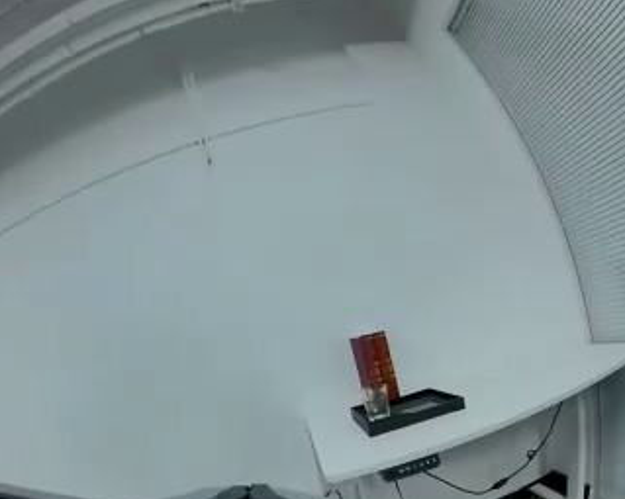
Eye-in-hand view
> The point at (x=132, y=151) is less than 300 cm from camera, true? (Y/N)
Y
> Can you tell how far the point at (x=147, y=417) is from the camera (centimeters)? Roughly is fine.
97
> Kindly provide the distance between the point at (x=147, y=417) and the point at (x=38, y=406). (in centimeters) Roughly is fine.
64
